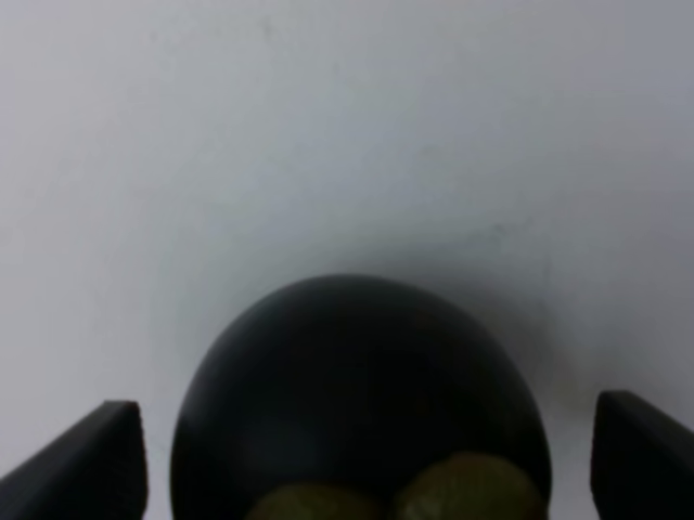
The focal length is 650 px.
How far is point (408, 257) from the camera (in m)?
0.134
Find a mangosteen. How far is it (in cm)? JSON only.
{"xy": [358, 378], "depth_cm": 9.2}
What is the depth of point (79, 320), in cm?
14.7
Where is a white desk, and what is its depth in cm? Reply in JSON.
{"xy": [325, 129], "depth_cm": 13.1}
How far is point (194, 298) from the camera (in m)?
0.142
